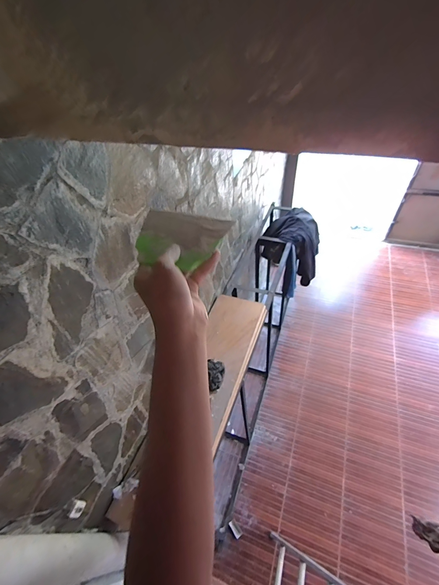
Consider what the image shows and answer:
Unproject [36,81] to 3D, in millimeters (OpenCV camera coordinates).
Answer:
(-223, -257, 328)

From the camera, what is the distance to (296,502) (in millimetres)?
1998

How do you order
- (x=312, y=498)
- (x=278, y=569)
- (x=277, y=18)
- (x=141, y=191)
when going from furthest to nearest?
(x=312, y=498), (x=278, y=569), (x=141, y=191), (x=277, y=18)

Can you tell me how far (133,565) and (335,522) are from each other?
2359 millimetres

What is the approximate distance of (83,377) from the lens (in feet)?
2.484

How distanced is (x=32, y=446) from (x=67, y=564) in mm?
382

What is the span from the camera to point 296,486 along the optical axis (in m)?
2.062

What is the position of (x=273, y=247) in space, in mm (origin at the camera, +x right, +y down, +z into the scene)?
(455, -385, 2294)

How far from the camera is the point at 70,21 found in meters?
0.271

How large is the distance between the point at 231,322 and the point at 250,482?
1400 millimetres

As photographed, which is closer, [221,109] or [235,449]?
[221,109]

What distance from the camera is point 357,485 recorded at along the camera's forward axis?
2050 millimetres

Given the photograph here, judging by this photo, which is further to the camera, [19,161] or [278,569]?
[278,569]

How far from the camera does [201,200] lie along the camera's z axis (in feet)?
3.962

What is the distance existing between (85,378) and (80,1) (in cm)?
76.4

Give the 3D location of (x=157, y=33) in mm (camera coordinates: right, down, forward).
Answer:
(-59, -248, 259)

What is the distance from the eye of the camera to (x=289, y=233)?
7.056 feet

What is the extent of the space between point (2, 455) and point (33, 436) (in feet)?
0.223

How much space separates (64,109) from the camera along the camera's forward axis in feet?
1.118

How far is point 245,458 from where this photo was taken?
2196mm

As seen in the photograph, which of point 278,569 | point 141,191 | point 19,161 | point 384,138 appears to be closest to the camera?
point 384,138

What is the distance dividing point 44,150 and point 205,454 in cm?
59.1

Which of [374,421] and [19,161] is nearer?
[19,161]
